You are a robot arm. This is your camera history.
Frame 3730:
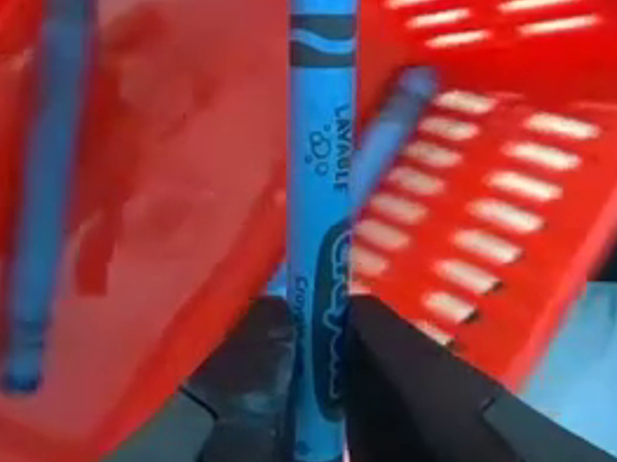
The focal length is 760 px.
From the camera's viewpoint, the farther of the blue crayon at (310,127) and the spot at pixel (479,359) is the spot at pixel (479,359).
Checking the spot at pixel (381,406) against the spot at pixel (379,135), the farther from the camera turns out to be the spot at pixel (379,135).
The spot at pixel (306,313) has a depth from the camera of 9.6 cm.
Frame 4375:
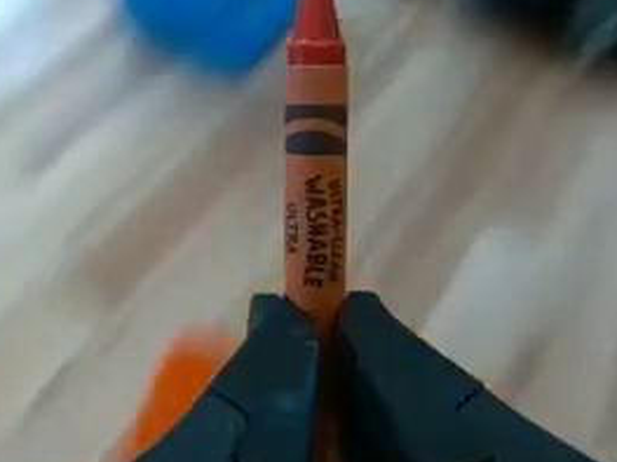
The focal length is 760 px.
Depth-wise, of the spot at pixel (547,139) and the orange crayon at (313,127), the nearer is the orange crayon at (313,127).
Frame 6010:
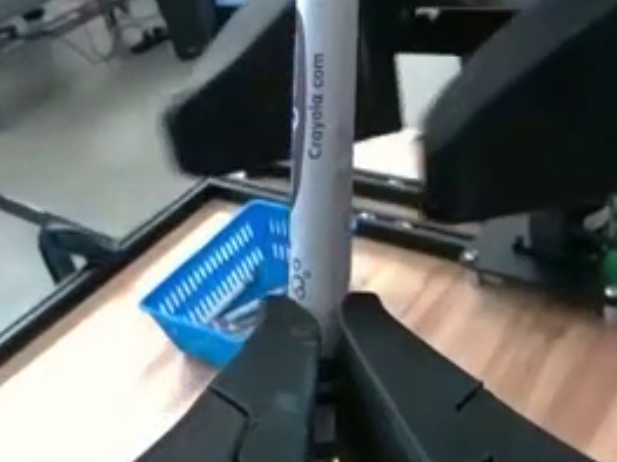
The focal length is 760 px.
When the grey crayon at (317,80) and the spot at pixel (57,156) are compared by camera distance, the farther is the spot at pixel (57,156).
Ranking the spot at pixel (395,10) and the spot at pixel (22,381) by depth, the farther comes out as the spot at pixel (22,381).
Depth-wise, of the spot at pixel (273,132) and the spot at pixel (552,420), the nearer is the spot at pixel (273,132).
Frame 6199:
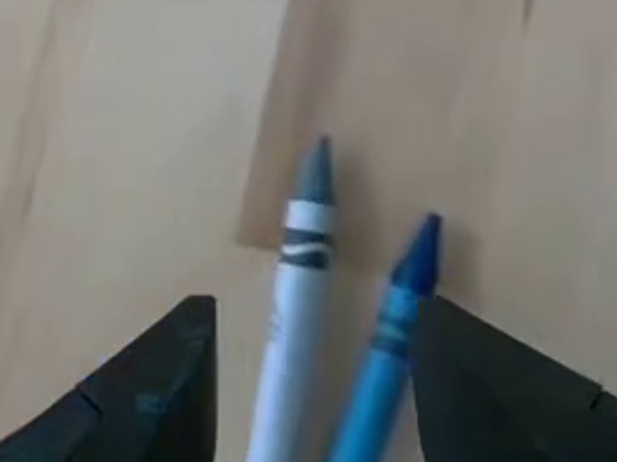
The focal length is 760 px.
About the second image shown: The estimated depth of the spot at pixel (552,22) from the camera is 56.5 cm.
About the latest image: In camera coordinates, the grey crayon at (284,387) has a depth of 13.4 cm.
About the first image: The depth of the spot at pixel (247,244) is 16.6 cm.
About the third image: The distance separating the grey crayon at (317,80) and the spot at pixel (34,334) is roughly 62.8 cm.
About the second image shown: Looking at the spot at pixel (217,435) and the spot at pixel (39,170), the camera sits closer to the spot at pixel (217,435).
